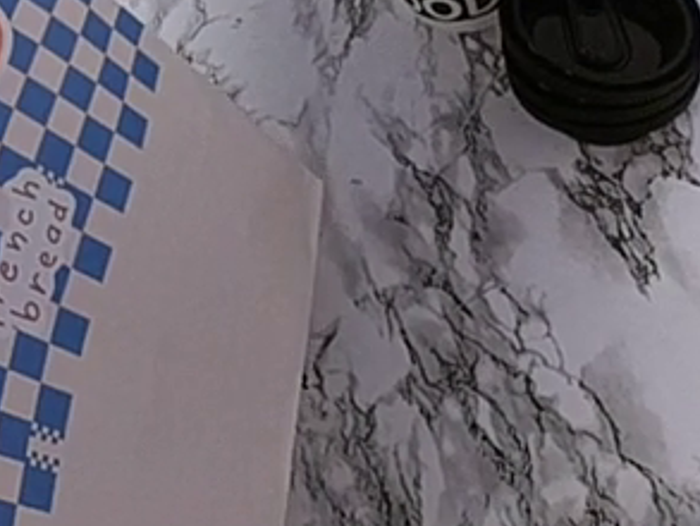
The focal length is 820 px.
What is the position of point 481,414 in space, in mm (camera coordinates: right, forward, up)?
(53, 323, -60)

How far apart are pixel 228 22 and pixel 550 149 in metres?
0.212

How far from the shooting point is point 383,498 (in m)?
0.320

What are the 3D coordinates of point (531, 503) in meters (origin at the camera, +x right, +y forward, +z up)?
(0.070, 0.301, -0.091)

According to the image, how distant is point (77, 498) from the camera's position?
214 mm

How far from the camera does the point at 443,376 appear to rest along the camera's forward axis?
1.098 feet

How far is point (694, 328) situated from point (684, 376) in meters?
0.020

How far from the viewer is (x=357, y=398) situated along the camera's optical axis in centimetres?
34.2

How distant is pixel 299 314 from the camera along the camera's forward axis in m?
0.353

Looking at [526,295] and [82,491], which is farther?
[526,295]

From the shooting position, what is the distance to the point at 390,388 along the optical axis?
0.339m

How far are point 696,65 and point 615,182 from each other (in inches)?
2.48

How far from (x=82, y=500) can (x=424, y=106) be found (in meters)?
0.257

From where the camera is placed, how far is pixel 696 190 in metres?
0.335

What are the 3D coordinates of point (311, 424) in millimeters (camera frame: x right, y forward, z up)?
(-16, 343, -68)

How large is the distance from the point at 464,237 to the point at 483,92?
0.080 metres

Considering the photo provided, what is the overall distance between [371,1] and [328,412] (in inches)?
9.08

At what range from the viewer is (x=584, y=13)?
1.157 feet

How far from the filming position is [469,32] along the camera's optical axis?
0.410 meters
